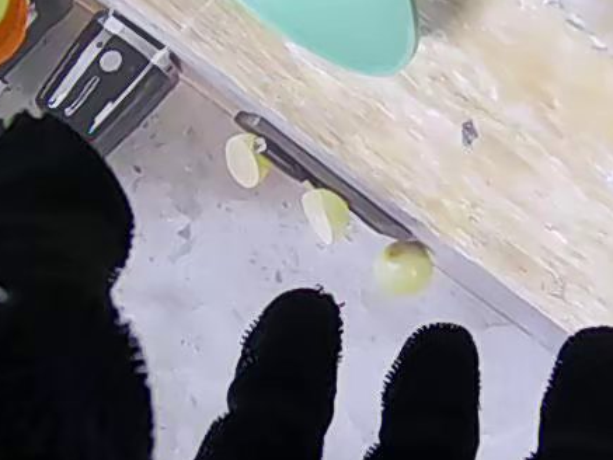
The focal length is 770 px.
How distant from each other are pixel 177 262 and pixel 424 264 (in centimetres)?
20.5

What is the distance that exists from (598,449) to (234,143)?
1.766 ft

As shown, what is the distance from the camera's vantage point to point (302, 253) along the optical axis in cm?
62.2

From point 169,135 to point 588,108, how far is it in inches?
19.38

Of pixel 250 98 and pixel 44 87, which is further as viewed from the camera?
pixel 44 87

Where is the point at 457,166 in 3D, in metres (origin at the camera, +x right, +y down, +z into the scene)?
(0.072, -0.030, 0.362)

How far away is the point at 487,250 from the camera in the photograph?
0.463 m

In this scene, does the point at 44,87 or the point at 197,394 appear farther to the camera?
the point at 44,87

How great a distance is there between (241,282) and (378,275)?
0.112m

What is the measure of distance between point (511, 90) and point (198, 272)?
42.4 cm

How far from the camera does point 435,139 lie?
0.353 metres

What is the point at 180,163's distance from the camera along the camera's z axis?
66.0cm

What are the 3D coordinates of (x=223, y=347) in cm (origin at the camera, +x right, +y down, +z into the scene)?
(-6.5, 9.4, 61.6)

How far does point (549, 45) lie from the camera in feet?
0.674

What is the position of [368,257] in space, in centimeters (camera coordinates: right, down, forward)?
(5.0, 2.2, 60.4)

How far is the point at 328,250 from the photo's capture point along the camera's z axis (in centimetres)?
61.5

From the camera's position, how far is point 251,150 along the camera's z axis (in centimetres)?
63.0

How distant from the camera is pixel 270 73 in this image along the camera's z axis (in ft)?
1.604

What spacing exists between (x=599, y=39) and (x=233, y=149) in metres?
0.474

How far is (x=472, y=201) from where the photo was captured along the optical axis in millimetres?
398
